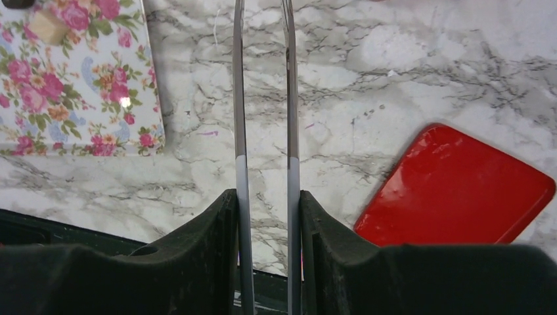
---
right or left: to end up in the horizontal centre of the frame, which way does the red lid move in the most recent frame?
Left.
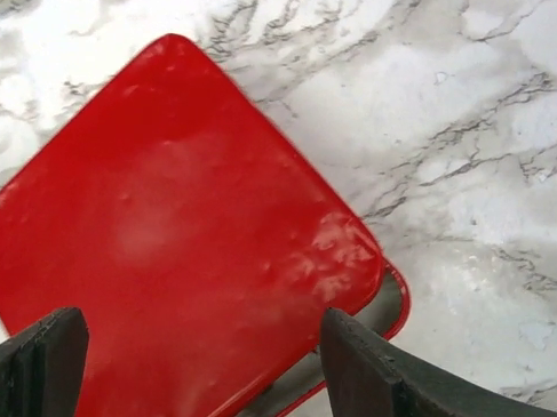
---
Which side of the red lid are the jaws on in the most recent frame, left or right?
Right.
